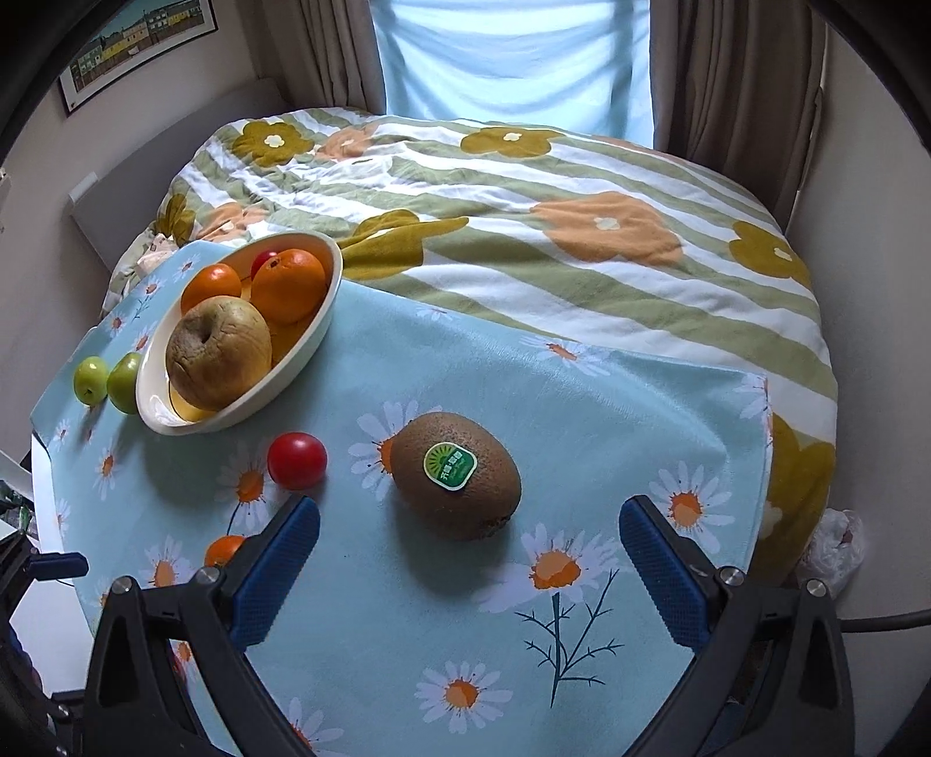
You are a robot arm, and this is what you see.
If the arm must grab whichever item is horizontally nearer the right edge of the image, which does it take, the kiwi or the red fruit at (297,459)?
a) the red fruit
b) the kiwi
Answer: b
To move the view from the red fruit at (297,459) over to the kiwi, should the frame pan left or right?
a) left
b) right
Answer: b
